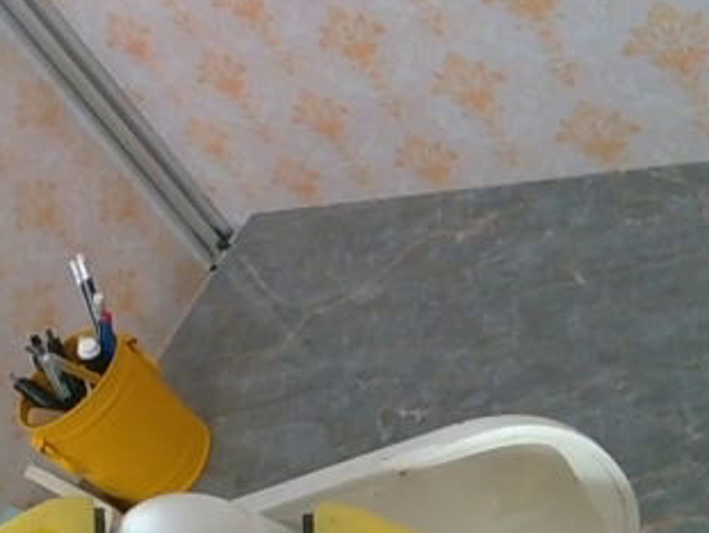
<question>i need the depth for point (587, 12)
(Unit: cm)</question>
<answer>The distance from the camera to point (587, 12) is 57.9cm.</answer>
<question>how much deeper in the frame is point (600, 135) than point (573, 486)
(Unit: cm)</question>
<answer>The distance from the camera to point (600, 135) exceeds that to point (573, 486) by 54.5cm.</answer>
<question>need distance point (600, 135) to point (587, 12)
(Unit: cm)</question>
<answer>The Euclidean distance from point (600, 135) to point (587, 12) measures 10.0cm.</answer>
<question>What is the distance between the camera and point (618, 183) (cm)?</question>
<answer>The picture puts point (618, 183) at a depth of 65.7cm.</answer>
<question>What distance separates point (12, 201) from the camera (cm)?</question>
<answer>From the look of it, point (12, 201) is 77.2cm from the camera.</answer>
